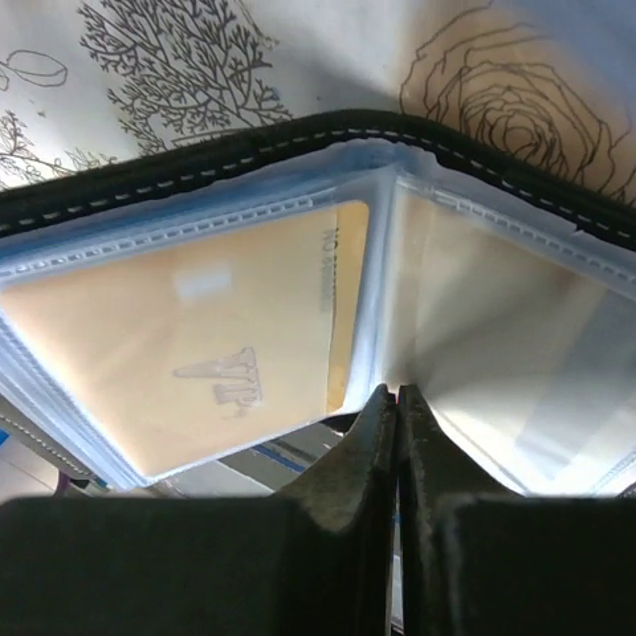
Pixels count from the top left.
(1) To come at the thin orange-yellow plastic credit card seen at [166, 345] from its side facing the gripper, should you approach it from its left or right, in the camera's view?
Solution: Right
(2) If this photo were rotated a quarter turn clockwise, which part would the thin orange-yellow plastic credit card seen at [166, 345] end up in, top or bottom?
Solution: Top
